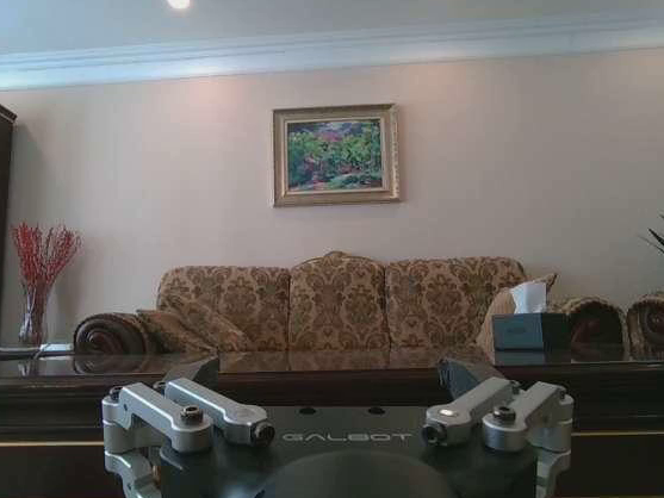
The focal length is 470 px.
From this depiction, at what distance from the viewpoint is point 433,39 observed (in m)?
3.078

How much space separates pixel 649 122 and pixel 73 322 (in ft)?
12.291

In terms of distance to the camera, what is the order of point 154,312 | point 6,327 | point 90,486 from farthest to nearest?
point 6,327
point 154,312
point 90,486

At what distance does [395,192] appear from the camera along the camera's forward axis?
2.897m

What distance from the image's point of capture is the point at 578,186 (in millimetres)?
2887

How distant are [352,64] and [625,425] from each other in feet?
9.238

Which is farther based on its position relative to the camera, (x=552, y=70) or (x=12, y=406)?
(x=552, y=70)

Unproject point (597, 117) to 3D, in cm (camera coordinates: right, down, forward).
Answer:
(164.3, -81.6, 296.4)

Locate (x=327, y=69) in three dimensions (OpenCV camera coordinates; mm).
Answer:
(-35, -1174, 3068)

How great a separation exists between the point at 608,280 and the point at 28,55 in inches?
157.22

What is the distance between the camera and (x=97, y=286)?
2.831 meters

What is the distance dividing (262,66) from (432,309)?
1916mm

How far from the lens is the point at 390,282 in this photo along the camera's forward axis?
2530 mm

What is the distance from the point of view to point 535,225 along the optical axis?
2851mm

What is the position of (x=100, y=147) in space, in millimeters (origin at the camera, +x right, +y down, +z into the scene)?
(-1527, -674, 2997)

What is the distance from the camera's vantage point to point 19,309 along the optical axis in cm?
282.2

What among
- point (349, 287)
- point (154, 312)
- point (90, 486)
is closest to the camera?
point (90, 486)

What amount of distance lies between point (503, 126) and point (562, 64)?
1.868ft

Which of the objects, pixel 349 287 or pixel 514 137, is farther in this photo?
pixel 514 137

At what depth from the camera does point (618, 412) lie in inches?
26.58

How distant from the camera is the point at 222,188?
9.620ft

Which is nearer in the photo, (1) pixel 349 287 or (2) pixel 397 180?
(1) pixel 349 287

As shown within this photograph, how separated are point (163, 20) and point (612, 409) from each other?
3094 millimetres
